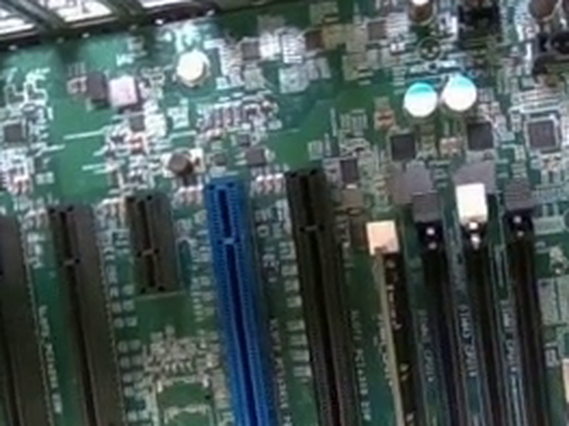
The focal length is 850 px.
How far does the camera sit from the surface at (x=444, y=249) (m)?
Approx. 0.203 m

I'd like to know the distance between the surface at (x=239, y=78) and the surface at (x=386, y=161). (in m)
Approx. 0.042 m

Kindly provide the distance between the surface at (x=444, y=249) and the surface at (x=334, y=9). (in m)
Approx. 0.065 m

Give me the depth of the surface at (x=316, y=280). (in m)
Approx. 0.207 m

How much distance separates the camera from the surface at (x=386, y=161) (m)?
Approx. 0.212 m

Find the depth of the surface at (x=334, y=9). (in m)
Approx. 0.217 m

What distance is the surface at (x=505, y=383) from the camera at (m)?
Approx. 0.202 m

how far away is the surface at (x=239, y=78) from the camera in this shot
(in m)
Approx. 0.221 m

